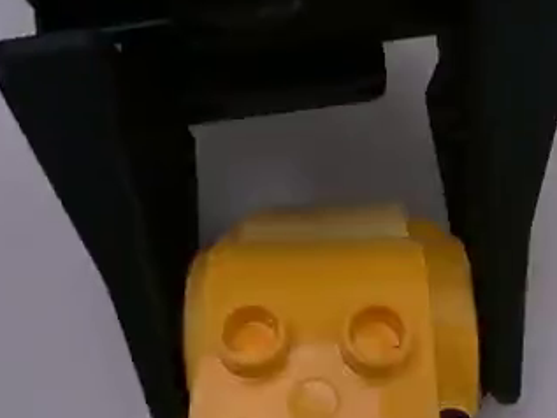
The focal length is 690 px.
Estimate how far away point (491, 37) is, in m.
0.11
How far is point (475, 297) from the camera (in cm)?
12.4
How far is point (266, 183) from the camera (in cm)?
18.4
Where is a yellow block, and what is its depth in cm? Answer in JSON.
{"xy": [332, 338], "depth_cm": 9.1}
